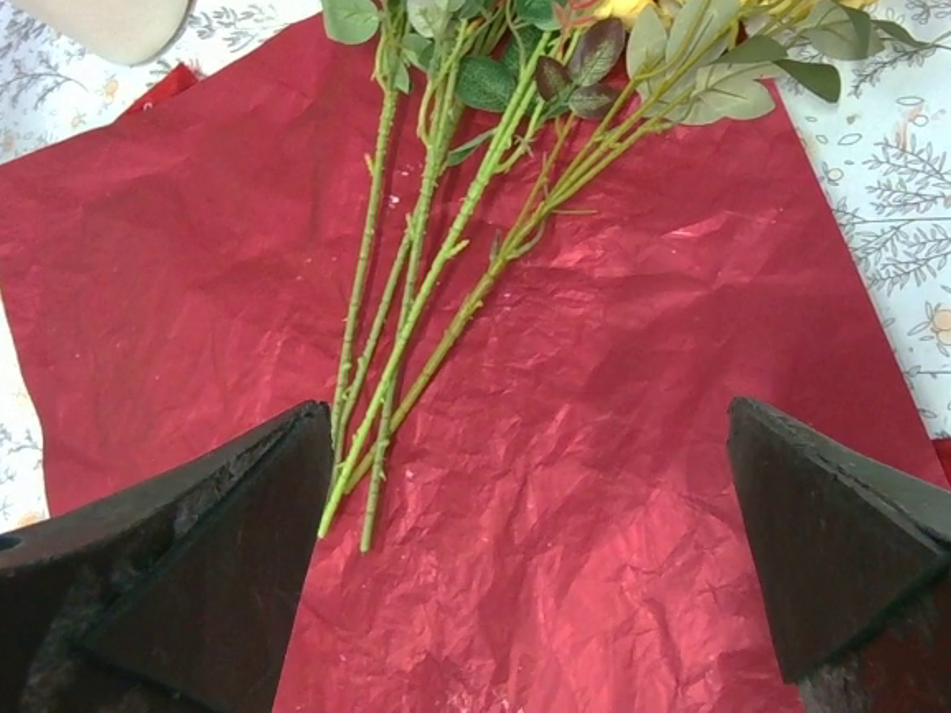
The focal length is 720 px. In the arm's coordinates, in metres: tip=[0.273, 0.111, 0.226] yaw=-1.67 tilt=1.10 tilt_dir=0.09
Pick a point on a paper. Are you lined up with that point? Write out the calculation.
Paper: pixel (552, 590)
Going straight down, the gripper lands at: (693, 439)
Offset right in the picture ≈ -0.074 m
Offset up in the picture ≈ -0.074 m
Picture right, in the arm's axes = (cos(yaw), sin(yaw)) = (cos(-1.67), sin(-1.67)) = (-0.099, -0.995)
Picture up, in the arm's axes = (-sin(yaw), cos(yaw)) = (0.995, -0.099)
Move = offset right · picture right + offset up · picture up = -0.074 · (-0.099, -0.995) + (-0.074) · (0.995, -0.099) = (-0.066, 0.081) m
New position = tip + move = (0.273, 0.111) + (-0.066, 0.081) = (0.207, 0.192) m
Length of the move = √((-0.066)² + 0.081²) = 0.104 m
Lined up (within 0.02 m)? 0.104 ≥ 0.02, so no
